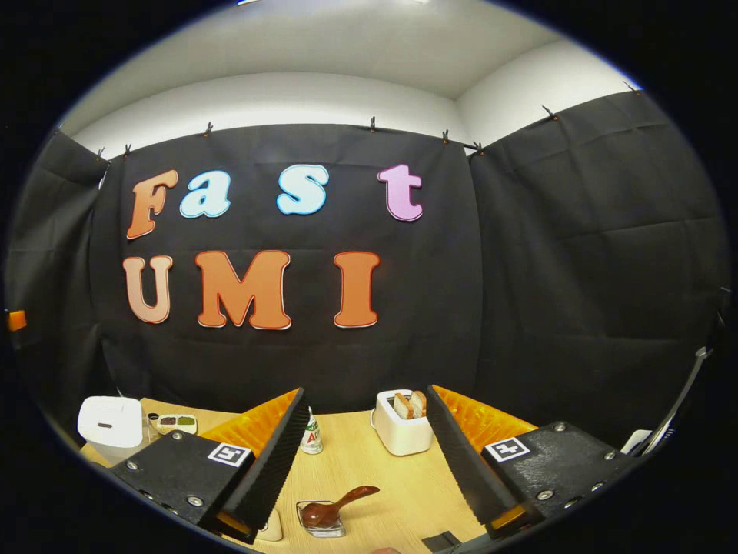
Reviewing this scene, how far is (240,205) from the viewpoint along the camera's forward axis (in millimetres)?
797

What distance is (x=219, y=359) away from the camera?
0.767 m

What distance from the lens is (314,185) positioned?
2.834 feet

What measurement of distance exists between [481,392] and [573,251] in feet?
2.397

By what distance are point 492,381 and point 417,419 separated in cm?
51.3

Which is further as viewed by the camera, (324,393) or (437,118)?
(437,118)

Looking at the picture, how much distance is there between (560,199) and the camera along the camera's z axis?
0.632m

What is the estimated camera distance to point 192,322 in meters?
0.745

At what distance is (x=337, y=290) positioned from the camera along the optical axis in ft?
2.878

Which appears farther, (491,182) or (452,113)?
(452,113)

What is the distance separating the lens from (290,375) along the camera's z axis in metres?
0.829

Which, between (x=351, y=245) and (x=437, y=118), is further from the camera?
(x=437, y=118)

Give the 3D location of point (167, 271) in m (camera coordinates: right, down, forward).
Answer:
(-0.790, -0.032, 0.720)

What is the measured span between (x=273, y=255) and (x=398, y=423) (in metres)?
0.717

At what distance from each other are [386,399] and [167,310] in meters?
0.893

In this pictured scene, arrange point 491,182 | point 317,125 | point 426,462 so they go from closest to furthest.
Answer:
point 426,462 → point 317,125 → point 491,182

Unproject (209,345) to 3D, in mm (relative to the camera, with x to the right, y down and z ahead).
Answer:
(-609, 296, 759)

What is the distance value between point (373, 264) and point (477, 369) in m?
0.678

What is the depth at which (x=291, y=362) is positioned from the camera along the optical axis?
32.78 inches

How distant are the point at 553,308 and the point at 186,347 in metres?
1.362

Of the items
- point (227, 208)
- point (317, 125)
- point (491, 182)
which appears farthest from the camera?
point (491, 182)

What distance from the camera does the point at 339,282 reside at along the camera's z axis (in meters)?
0.880

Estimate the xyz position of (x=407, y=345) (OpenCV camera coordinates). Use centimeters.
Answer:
(15.3, 30.7, 93.5)
